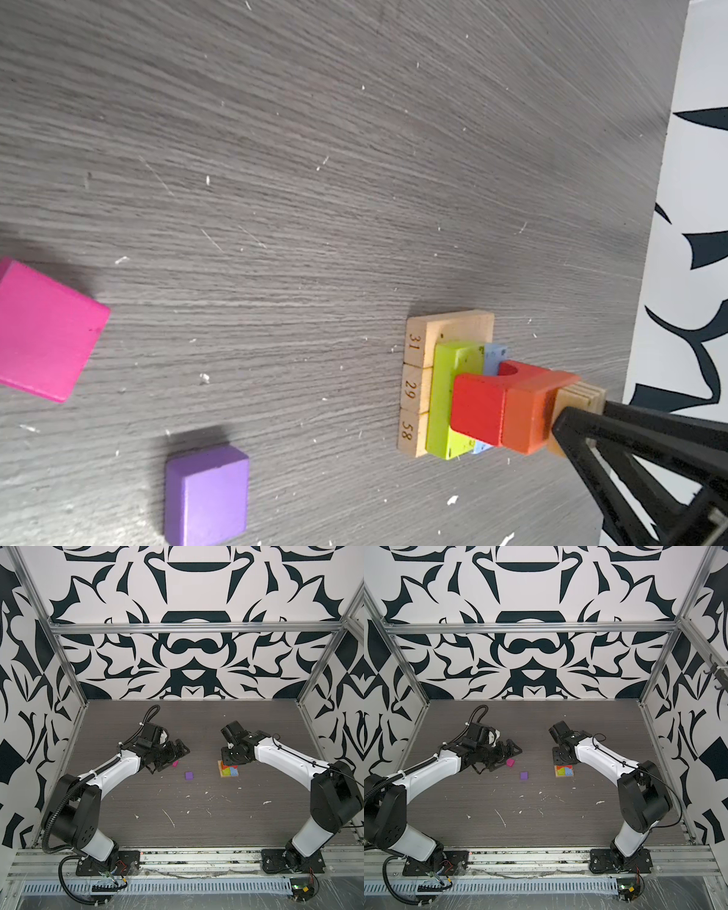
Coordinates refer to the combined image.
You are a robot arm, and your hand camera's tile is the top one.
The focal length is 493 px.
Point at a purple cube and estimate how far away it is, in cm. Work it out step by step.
Pixel: (206, 500)
Opposite edges: (164, 500), (248, 501)
Size in the image = sqrt((248 - 164)^2 + (501 - 500)^2) = 84 px
Physical size ≈ 3.2 cm
Distance from the camera = focal length * physical size / size in the image = 493 * 3.2 / 84 = 18.8 cm
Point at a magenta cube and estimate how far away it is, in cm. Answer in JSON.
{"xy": [28, 332], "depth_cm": 13.5}
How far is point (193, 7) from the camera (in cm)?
16.9
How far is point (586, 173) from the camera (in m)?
0.43
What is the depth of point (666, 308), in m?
0.63
